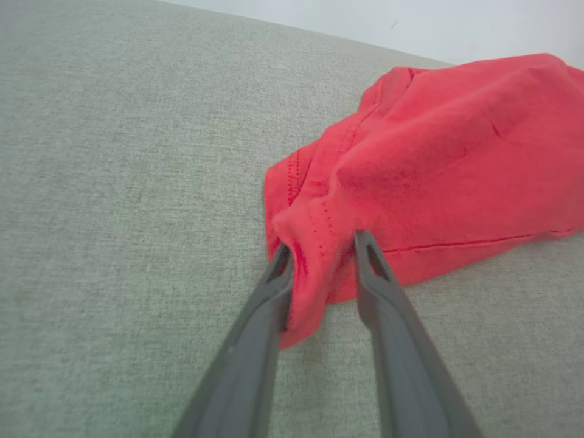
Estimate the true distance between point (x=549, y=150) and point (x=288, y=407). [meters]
0.199 m
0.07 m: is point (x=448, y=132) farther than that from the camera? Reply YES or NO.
YES
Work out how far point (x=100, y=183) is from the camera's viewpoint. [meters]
0.147 m
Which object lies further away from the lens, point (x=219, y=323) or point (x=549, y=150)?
point (x=549, y=150)
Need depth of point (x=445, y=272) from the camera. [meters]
0.147 m
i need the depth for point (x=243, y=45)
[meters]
0.269 m
